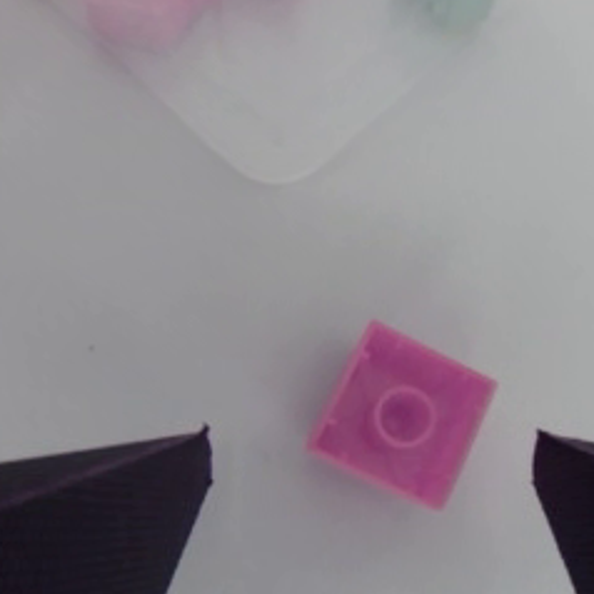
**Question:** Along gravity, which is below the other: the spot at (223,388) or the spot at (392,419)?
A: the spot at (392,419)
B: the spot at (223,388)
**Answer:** B

